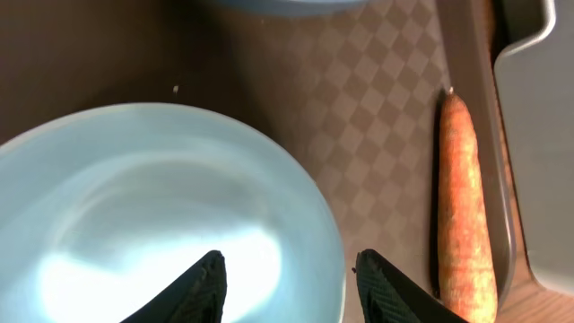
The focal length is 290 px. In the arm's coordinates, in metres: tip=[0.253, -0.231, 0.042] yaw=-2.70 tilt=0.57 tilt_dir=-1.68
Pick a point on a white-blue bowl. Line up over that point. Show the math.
White-blue bowl: at (144, 184)
Going straight down, the gripper lands at: (260, 238)
Offset right in the picture ≈ -0.048 m
Offset up in the picture ≈ 0.024 m
Picture right, in the arm's axes = (cos(yaw), sin(yaw)) = (cos(-2.70), sin(-2.70)) = (-0.904, -0.427)
Picture up, in the arm's axes = (-sin(yaw), cos(yaw)) = (0.427, -0.904)
Move = offset right × picture right + offset up × picture up = -0.048 × (-0.904, -0.427) + 0.024 × (0.427, -0.904) = (0.054, -0.001) m
New position = tip + move = (0.253, -0.231) + (0.054, -0.001) = (0.307, -0.232) m
Distance to move = √(0.054² + (-0.001)²) = 0.054 m
Already lined up (within 0.02 m)? 0.054 ≥ 0.02, so no
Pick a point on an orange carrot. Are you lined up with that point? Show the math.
Orange carrot: at (467, 282)
Going straight down, the gripper lands at: (260, 238)
Offset right in the picture ≈ 0.106 m
Offset up in the picture ≈ -0.026 m
Picture right, in the arm's axes = (cos(yaw), sin(yaw)) = (cos(-2.70), sin(-2.70)) = (-0.904, -0.427)
Picture up, in the arm's axes = (-sin(yaw), cos(yaw)) = (0.427, -0.904)
Move = offset right × picture right + offset up × picture up = 0.106 × (-0.904, -0.427) + (-0.026) × (0.427, -0.904) = (-0.107, -0.022) m
New position = tip + move = (0.253, -0.231) + (-0.107, -0.022) = (0.146, -0.253) m
Distance to move = √((-0.107)² + (-0.022)²) = 0.109 m
Lined up (within 0.02 m)? 0.109 ≥ 0.02, so no
